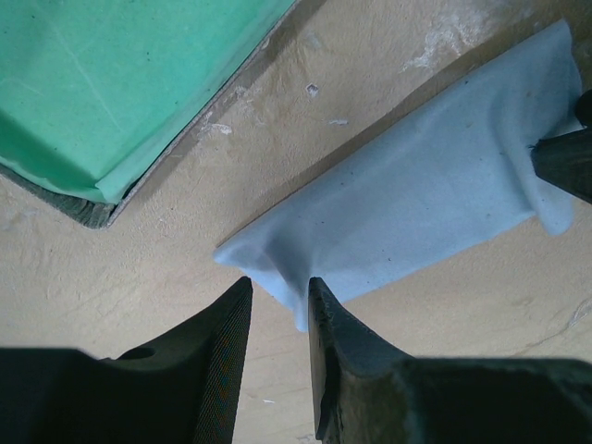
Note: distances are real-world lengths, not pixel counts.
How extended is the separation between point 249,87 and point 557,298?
0.164m

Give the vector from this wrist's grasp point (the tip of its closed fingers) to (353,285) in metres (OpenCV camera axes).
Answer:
(0.032, 0.002, 0.015)

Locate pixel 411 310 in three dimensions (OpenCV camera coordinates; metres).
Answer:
(0.054, 0.042, 0.175)

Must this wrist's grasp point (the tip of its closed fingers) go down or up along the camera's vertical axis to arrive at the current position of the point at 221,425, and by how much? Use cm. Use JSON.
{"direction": "down", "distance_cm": 2.2}

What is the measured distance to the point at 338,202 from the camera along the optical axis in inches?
5.19

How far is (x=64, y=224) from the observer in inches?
5.98

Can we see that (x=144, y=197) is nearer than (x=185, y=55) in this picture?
No

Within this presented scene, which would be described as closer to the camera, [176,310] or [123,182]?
[123,182]

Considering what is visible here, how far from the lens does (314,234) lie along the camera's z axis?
143mm

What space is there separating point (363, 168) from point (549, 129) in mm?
57

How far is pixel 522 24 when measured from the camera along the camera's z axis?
96mm

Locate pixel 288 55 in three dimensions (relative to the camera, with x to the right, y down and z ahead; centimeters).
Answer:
(-0.4, -4.9, 10.4)

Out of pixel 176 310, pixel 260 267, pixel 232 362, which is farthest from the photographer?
pixel 176 310

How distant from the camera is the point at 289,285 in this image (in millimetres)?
161

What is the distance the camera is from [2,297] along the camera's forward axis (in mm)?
188

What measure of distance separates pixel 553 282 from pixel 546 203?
52 millimetres

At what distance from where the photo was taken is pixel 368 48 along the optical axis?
0.334 ft

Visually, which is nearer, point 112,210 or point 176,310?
point 112,210

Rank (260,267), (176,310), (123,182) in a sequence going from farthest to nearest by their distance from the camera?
(176,310) > (260,267) > (123,182)

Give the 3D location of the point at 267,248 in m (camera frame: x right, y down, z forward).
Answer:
(-0.013, 0.009, 0.148)

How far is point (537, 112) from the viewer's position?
106 mm

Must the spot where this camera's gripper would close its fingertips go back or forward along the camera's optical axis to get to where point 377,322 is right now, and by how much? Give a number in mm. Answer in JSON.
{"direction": "forward", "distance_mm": 35}

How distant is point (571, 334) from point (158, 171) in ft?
0.689

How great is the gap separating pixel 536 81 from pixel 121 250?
0.166 metres

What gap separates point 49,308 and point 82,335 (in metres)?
0.026

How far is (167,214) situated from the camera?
145 mm

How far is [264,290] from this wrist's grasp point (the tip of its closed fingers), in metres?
0.026
